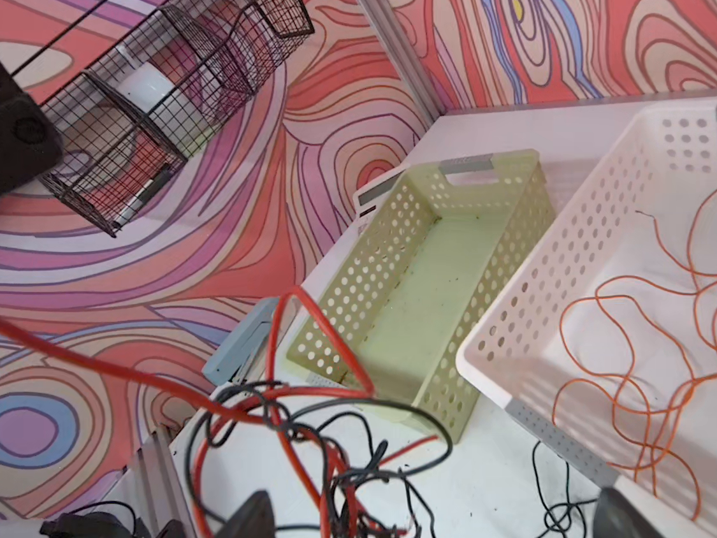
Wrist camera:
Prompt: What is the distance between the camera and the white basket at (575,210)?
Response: From the viewpoint of this photo, the white basket at (575,210) is 34.8 centimeters away.

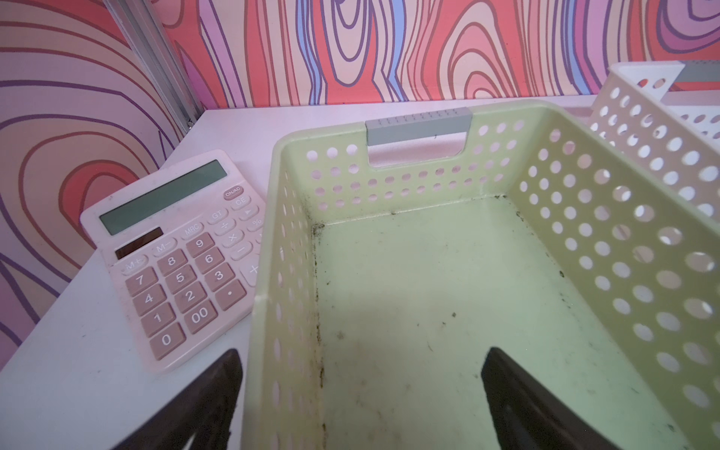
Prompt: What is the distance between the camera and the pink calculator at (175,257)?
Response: From the viewpoint of this photo, the pink calculator at (175,257) is 19.3 centimeters away.

